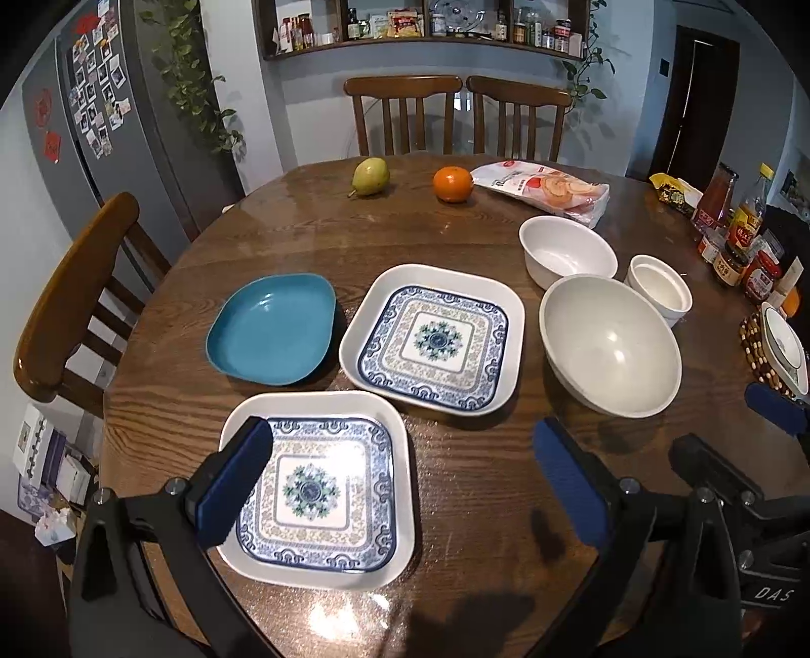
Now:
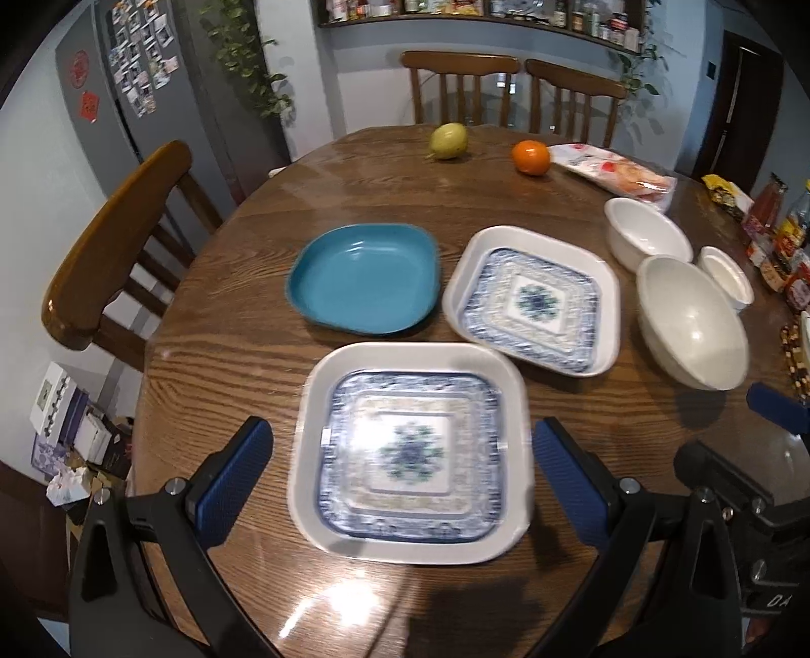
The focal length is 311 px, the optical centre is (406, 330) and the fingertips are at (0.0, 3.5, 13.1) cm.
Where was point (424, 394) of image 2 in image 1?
[322, 438]
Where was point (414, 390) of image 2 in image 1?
[313, 435]
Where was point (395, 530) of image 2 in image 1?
[301, 559]
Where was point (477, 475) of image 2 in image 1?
[371, 511]
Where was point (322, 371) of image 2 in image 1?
[232, 420]
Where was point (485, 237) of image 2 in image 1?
[388, 278]
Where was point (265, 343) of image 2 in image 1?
[195, 394]
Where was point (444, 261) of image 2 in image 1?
[350, 306]
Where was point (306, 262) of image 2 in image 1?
[224, 318]
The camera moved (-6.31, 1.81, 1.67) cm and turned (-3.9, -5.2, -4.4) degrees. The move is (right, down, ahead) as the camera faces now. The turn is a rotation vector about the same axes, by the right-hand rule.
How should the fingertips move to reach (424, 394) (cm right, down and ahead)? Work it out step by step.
Same point in image 1: (322, 438)
Lens distortion: too large to triangulate
Depth by eye ≈ 21.9 cm
Right of the camera = (x − centre x) × depth ÷ focal length = (424 − 406) × 21.9 ÷ 311 = 1.3 cm
Down from the camera = (y − centre y) × depth ÷ focal length = (394 − 330) × 21.9 ÷ 311 = 4.5 cm
Offset = (right, down, depth) − fingertips = (1.3, 4.5, 21.9) − (0.0, 3.5, 13.1) = (1.3, 1.0, 8.8) cm
Would closing now pinch that exact spot? no
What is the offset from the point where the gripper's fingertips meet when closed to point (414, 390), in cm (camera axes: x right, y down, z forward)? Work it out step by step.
Same point in image 1: (313, 435)
Lens distortion: too large to triangulate
Depth by eye ≈ 22.1 cm
Right of the camera = (x − centre x) × depth ÷ focal length = (414 − 406) × 22.1 ÷ 311 = 0.6 cm
Down from the camera = (y − centre y) × depth ÷ focal length = (390 − 330) × 22.1 ÷ 311 = 4.3 cm
Offset = (right, down, depth) − fingertips = (0.6, 4.3, 22.1) − (0.0, 3.5, 13.1) = (0.6, 0.8, 9.0) cm
Would closing now pinch that exact spot? no
